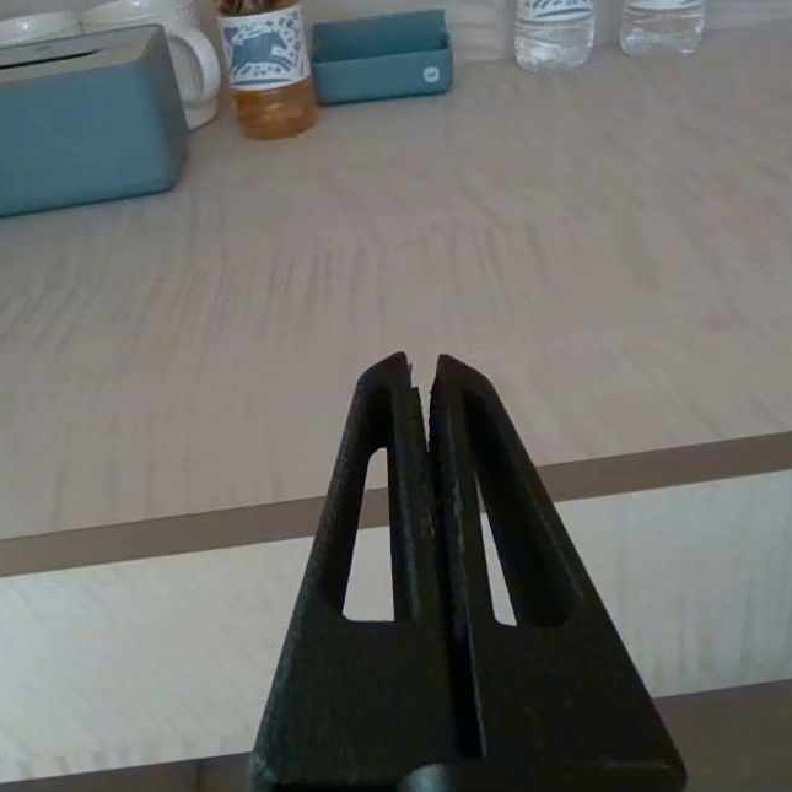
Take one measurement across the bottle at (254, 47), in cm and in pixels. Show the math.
Physical size: about 5.8 cm
Edges: (224, 52), (306, 40)
Apparent size = sqrt((306 - 224)^2 + (52 - 40)^2) = 83 px
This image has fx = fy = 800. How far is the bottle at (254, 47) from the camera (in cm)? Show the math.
Depth = focal length * physical size / apparent size = 800 * 5.8 / 83 = 55.9 cm
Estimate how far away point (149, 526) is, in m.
0.296
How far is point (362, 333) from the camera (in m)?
0.373
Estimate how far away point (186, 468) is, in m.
0.315
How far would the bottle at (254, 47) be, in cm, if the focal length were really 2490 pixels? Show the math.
Depth = focal length * physical size / apparent size = 2490 * 5.8 / 83 = 174.0 cm
